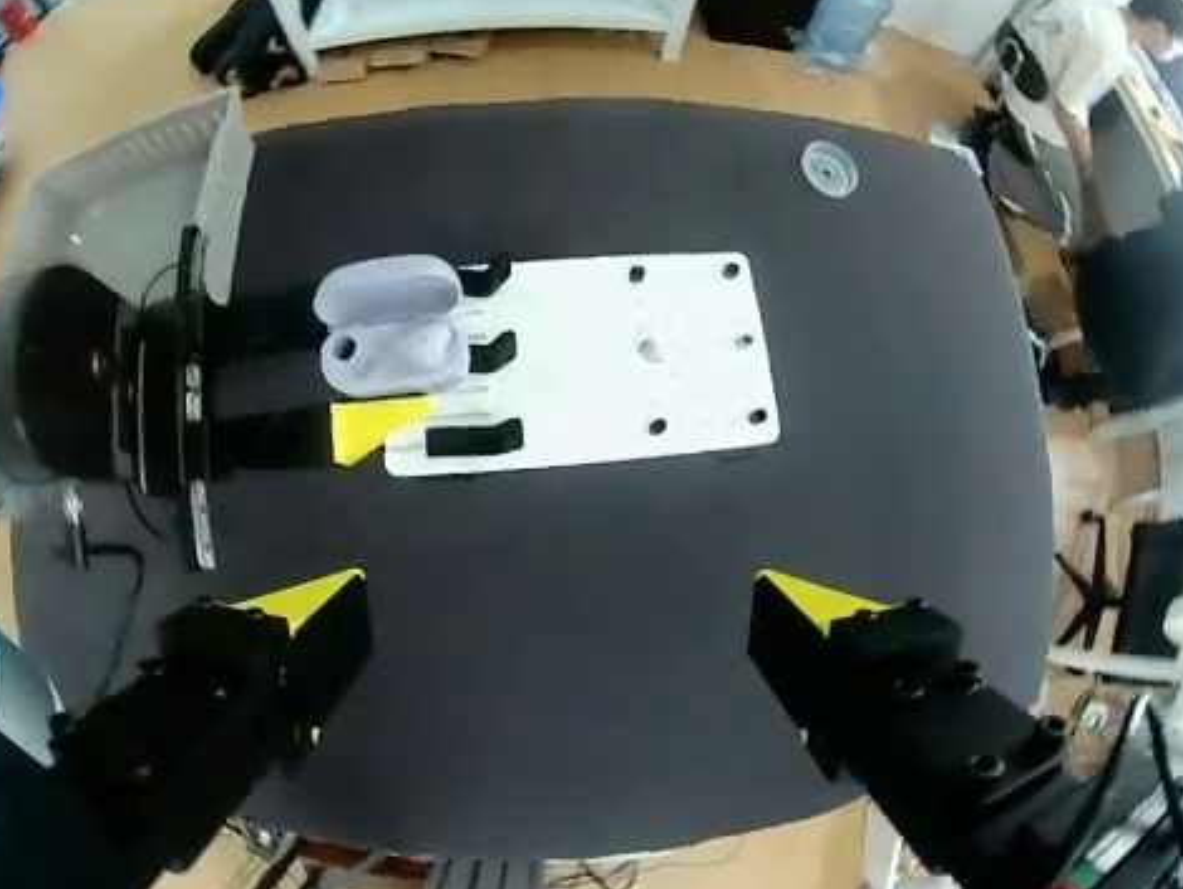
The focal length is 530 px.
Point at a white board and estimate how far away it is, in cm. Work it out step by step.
Pixel: (650, 368)
Endpoints: (569, 261), (584, 462)
Size in the image = sqrt((584 - 569)^2 + (462 - 261)^2) = 202 px
Physical size: about 15.6 cm
Distance = focal length * physical size / size in the image = 530 * 15.6 / 202 = 40.9 cm
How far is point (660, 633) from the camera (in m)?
0.361
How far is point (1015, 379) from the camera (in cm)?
43.2
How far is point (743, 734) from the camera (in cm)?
34.6
